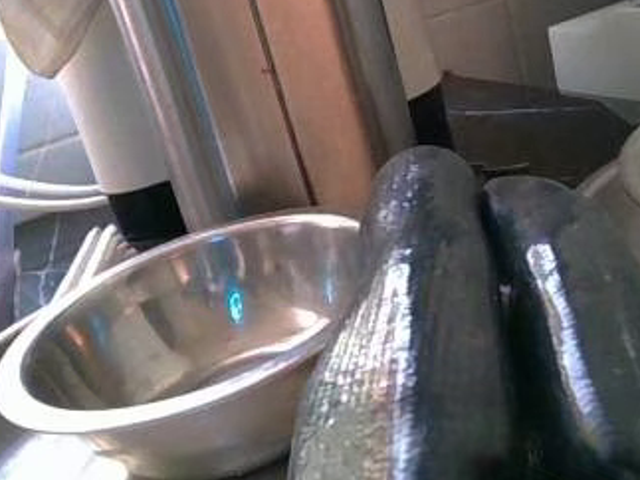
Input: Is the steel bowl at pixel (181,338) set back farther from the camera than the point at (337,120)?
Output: no
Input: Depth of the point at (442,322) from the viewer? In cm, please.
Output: Maybe 6.4 centimeters.
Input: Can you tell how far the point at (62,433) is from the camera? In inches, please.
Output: Roughly 8.1 inches from the viewpoint.
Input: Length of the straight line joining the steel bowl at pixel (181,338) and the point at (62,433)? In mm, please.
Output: The distance is about 77 millimeters.
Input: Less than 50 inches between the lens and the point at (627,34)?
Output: yes
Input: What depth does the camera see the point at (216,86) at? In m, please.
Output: The depth is 0.329 meters.
